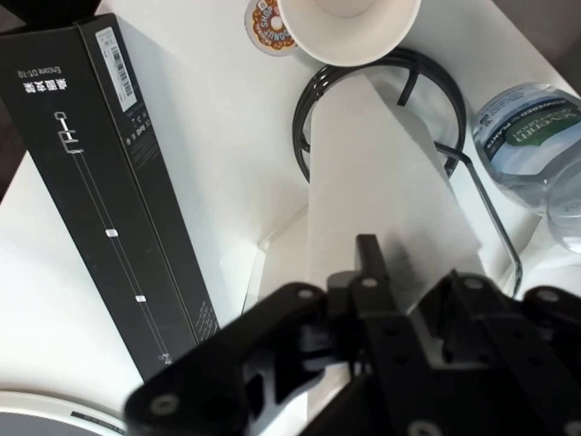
relative depth the surface at <22, 92> wrt the surface at <256, 374> = 27.6 centimetres
farther target (the surface at <338, 122>, the long black box seen at <97, 181>) = the long black box seen at <97, 181>
larger camera distance the surface at <472, 300> or the surface at <223, 80> = the surface at <223, 80>
the surface at <256, 374> to the surface at <355, 213> straight line = 12.1 centimetres
the surface at <355, 213> camera range = 20.7 centimetres
